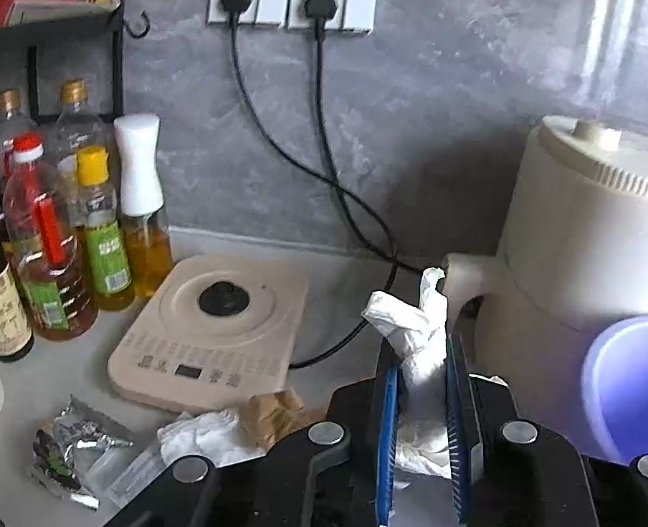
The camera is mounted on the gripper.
Question: The spot at (593, 487) is how far from the camera in m?
Answer: About 0.061m from the camera.

Question: Which is closer: the spot at (527, 292), the spot at (449, 92)?
Answer: The spot at (527, 292) is in front.

Question: Which is farther away in this picture, the spot at (629, 262) or the spot at (246, 337)?
Answer: Looks like the spot at (246, 337).

Question: Is the spot at (272, 395) less than 0.59m away from where the picture was taken?
Answer: yes

Question: I want to know how far the spot at (191, 355) is from the camera. In m, please.
Answer: It's about 0.402m away.

Question: How far is the spot at (449, 92) away from the spot at (246, 337) in m?
Answer: I'd say 0.322m.

